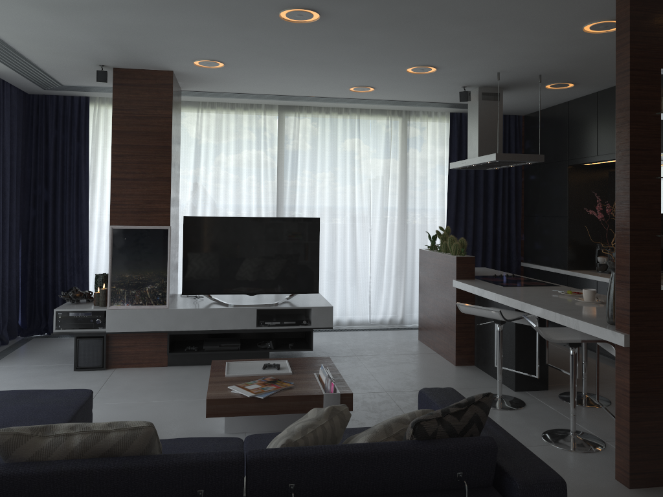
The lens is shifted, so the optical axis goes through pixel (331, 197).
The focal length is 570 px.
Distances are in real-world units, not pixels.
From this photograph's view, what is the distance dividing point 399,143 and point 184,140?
8.22 ft

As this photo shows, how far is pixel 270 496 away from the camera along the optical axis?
69.7 inches

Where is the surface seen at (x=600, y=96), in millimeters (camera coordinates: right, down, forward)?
(2596, -979, 5518)

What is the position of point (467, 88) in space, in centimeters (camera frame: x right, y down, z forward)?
(132, -105, 554)

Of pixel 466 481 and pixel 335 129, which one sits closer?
pixel 466 481

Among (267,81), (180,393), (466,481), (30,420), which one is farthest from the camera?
(267,81)

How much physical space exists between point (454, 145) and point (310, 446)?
18.0 ft

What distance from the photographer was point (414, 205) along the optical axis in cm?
682

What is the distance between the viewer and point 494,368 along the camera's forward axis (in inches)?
184

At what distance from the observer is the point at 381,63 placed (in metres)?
4.63

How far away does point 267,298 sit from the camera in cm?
553

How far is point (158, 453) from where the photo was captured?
184 cm

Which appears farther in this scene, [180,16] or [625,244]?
[180,16]

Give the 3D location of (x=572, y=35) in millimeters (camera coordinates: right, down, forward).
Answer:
(1615, -1087, 3831)

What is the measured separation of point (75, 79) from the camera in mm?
5364

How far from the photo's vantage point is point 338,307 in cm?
668

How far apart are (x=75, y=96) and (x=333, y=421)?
5.30 m

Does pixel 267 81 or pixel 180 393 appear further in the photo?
pixel 267 81

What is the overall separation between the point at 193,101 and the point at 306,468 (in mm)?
5289

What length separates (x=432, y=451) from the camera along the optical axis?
1.83 meters

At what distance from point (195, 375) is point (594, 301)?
10.1 ft

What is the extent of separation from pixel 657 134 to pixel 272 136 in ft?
14.4

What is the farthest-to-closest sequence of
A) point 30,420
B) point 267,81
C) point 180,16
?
point 267,81, point 180,16, point 30,420
